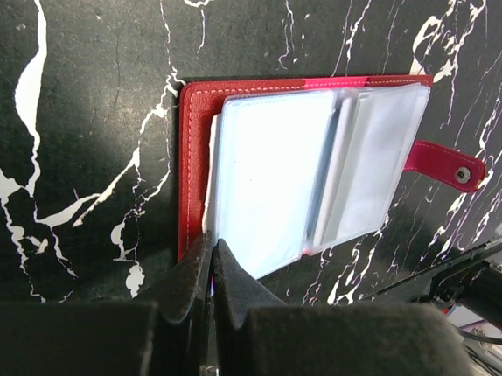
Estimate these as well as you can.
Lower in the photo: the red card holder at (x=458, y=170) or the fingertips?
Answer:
The fingertips
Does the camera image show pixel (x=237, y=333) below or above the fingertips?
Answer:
Below
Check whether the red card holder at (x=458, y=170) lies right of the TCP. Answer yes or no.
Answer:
Yes
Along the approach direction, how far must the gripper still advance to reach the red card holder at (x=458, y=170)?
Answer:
62 millimetres
